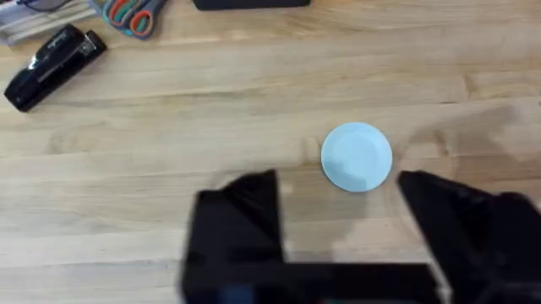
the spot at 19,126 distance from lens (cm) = 53.8
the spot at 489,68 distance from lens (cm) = 51.8
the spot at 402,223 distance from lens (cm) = 49.5
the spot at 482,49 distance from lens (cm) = 52.2
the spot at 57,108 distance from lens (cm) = 53.9
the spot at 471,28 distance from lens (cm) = 52.7
